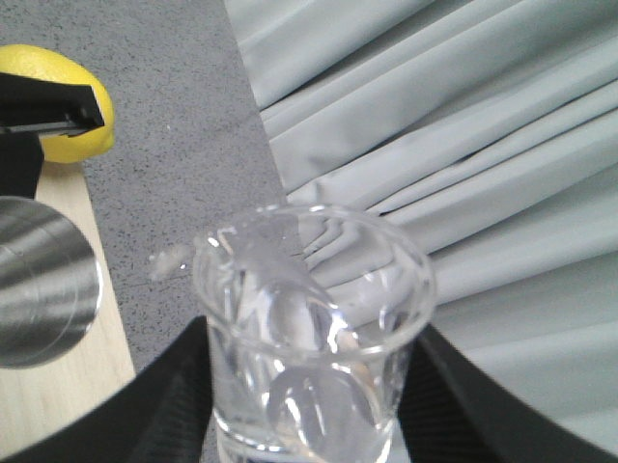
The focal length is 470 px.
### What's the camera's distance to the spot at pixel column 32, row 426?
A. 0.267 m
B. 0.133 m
A. 0.267 m

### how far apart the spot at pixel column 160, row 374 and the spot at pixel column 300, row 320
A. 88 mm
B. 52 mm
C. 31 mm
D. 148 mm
A. 88 mm

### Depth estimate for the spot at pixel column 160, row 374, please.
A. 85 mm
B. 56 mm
A. 85 mm

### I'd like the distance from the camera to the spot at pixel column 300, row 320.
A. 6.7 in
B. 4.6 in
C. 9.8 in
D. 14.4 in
A. 6.7 in

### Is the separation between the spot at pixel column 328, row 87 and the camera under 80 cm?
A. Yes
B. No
A. Yes

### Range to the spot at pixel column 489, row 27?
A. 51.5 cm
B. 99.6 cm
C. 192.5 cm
A. 51.5 cm

